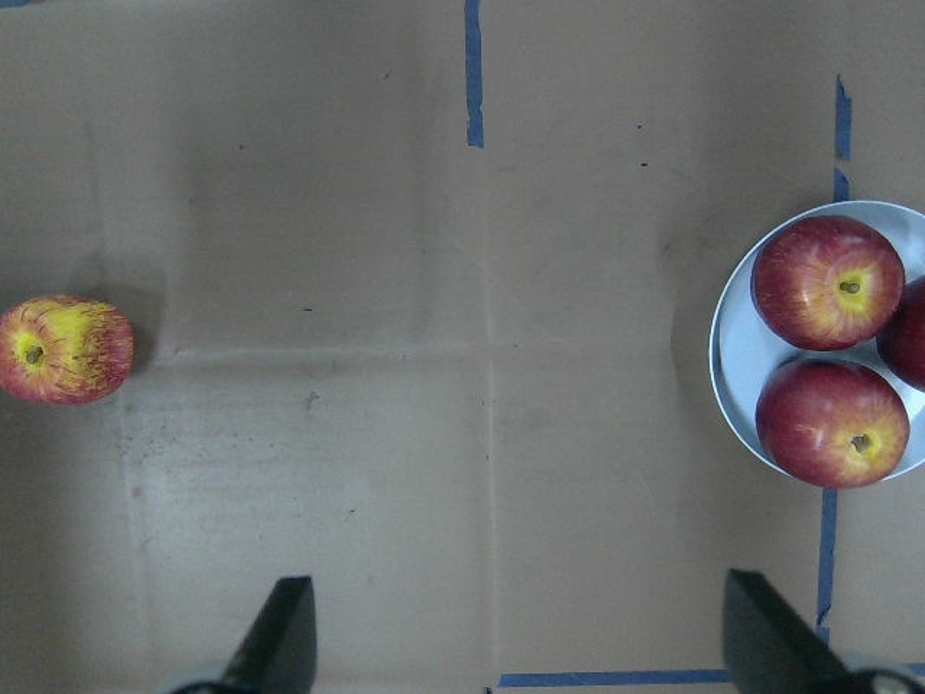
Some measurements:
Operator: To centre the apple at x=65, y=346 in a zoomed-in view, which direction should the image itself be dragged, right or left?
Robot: right
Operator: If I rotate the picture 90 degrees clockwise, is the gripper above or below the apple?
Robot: below
